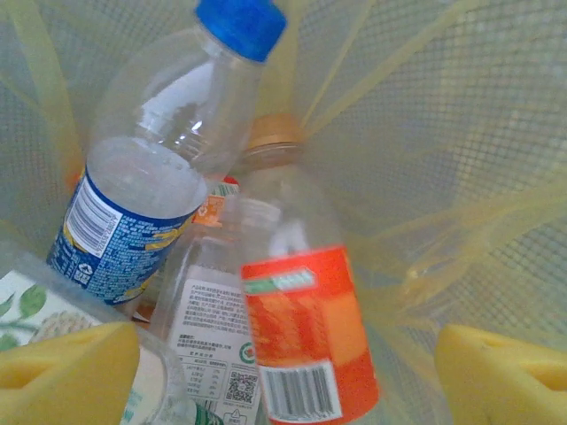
### Would you need to slide right to line up with the blue-capped bottle?
No

### How far ahead along the tool axis is the blue-capped bottle from the TCP, in centimetres? Round it.
8

### In the tool frame, what's the up-or-down component of the offset to the blue-capped bottle from the tool axis, in centimetres? Round it. Count up as positive.
+6

